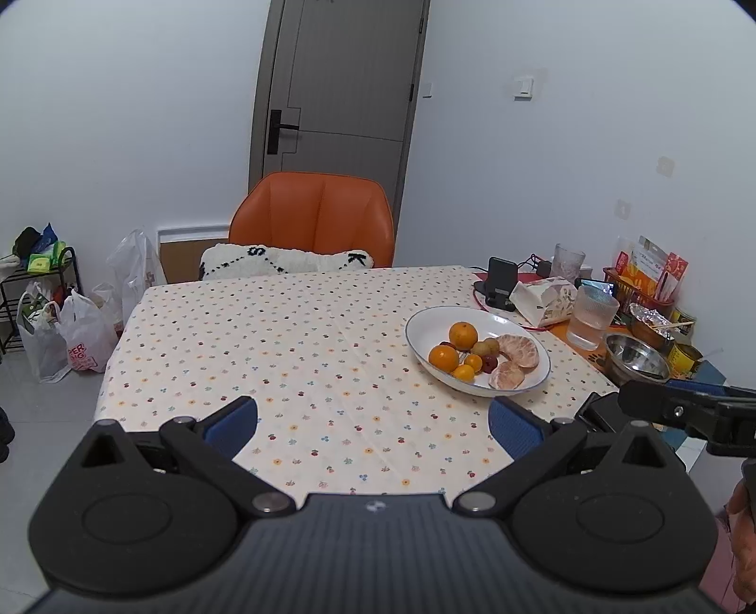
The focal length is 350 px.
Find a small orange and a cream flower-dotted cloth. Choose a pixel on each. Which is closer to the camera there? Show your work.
Small orange: pixel (442, 357), depth ≈ 43.2 cm
Cream flower-dotted cloth: pixel (353, 416), depth ≈ 37.1 cm
Comparison: 37.1 < 43.2
Closer to the camera: cream flower-dotted cloth
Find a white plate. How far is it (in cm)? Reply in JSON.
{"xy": [426, 329], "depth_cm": 51.3}
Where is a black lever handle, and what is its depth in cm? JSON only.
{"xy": [274, 129], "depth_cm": 155.9}
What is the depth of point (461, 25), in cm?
129.0
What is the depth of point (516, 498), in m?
0.060
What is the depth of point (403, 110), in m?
1.776
